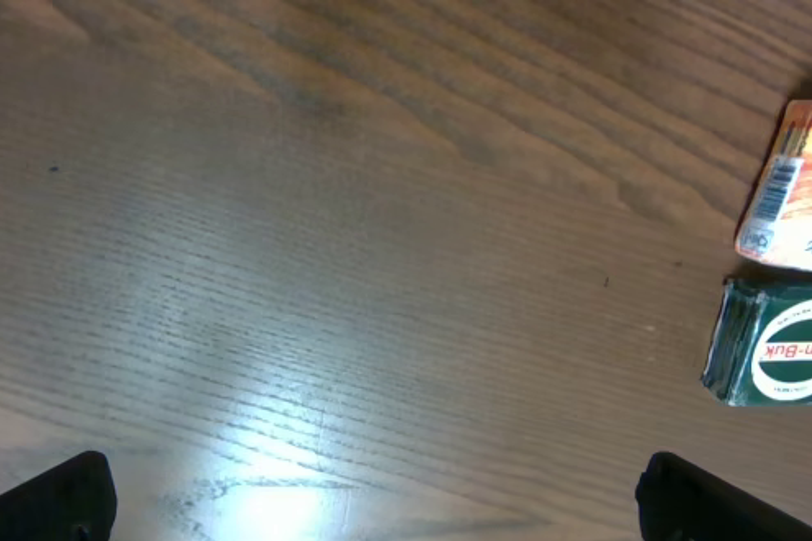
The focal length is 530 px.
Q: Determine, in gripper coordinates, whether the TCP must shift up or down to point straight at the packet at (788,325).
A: Down
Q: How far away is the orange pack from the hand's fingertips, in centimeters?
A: Around 25.7cm
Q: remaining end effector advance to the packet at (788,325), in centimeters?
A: Around 15.6cm
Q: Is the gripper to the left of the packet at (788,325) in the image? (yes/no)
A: Yes
